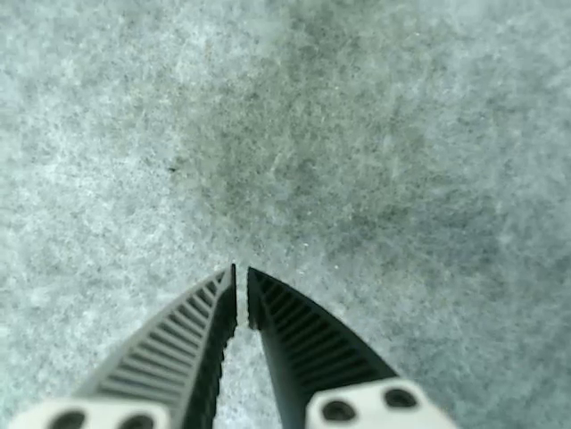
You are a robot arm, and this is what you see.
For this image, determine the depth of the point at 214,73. 12.2 cm
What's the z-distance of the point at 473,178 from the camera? 11.6 cm
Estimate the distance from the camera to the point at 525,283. 11.9 cm
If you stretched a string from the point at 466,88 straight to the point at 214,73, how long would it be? 7.2 cm
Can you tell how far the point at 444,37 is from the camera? 11.1 cm
